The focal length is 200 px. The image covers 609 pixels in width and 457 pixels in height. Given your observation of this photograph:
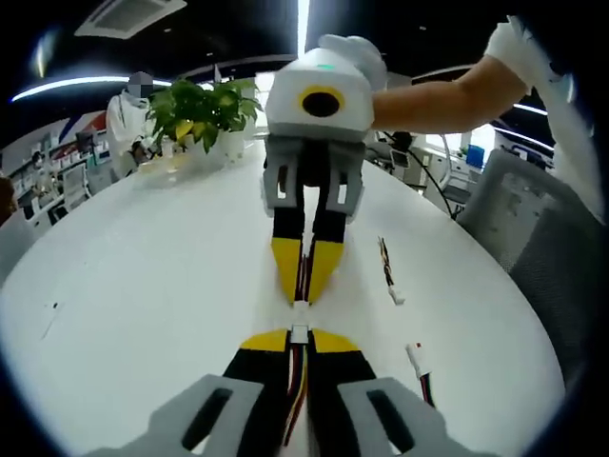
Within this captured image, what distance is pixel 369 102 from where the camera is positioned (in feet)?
0.35

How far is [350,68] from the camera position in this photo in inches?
3.53

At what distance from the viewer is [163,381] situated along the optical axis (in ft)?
0.26

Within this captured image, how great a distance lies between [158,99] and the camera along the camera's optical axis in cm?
36.9

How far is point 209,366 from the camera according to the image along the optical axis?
3.80 inches

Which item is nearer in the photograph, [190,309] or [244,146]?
[190,309]

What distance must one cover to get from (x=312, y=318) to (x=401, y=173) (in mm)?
3698

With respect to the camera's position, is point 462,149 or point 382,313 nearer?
point 382,313

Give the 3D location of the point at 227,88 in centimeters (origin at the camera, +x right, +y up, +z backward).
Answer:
(-21.0, 42.2, -42.5)

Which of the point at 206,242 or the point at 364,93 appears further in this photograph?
the point at 206,242

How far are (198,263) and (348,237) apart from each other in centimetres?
16.7

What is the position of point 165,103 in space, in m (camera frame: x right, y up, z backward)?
(-0.393, 0.384, -0.378)

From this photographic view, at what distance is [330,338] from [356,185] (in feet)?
0.36

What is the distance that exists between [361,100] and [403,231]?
18.9 centimetres

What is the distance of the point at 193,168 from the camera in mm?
507

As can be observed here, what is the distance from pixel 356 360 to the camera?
6.9 centimetres

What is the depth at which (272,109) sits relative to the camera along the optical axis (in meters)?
0.12

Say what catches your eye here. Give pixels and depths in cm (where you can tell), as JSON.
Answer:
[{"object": "potted plant", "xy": [194, 114], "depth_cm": 40.7}, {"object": "white table", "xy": [143, 286], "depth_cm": 14.7}, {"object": "grey chair", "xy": [538, 228]}]
